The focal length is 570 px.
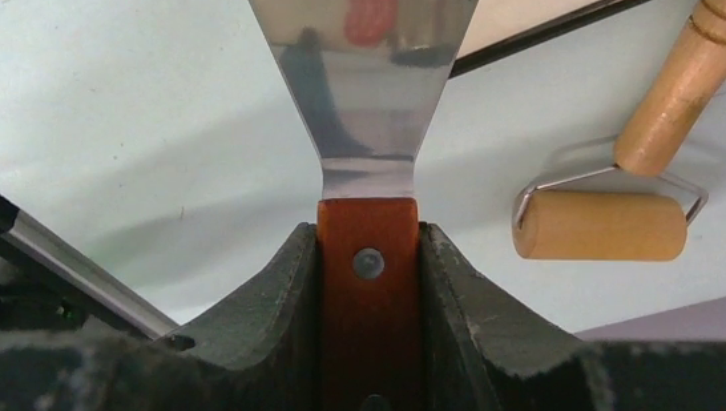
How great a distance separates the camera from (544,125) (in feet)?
0.99

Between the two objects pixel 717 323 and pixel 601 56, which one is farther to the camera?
pixel 717 323

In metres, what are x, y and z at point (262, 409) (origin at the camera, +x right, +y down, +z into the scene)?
(-0.012, 0.024, 0.070)

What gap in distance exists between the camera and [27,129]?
284 mm

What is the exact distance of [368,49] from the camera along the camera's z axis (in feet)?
0.33

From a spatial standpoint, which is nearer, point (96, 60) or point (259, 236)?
point (96, 60)

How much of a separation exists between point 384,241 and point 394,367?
2.6 cm

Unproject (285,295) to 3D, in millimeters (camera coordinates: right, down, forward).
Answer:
(-13, 16, 101)

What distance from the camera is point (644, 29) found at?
258 millimetres

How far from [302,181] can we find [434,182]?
76 mm

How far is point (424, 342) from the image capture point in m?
0.12

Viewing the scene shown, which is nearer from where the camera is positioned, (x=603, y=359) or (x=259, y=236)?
(x=603, y=359)

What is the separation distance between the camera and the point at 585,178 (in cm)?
33.5

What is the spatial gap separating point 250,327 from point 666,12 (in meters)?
0.25

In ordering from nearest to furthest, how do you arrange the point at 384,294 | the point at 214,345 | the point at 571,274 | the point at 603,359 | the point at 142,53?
the point at 603,359 < the point at 214,345 < the point at 384,294 < the point at 142,53 < the point at 571,274

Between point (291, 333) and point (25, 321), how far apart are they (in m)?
0.36

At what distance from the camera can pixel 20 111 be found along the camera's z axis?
275mm

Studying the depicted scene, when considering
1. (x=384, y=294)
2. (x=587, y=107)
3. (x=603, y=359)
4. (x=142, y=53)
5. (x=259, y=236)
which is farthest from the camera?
(x=259, y=236)

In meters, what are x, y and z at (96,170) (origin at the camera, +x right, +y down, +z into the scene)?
(-0.144, -0.019, 0.309)

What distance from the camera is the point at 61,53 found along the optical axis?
252mm

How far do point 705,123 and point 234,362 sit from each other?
1.045 ft

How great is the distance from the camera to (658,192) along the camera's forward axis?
0.35m

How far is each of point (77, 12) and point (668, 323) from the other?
49.5 cm
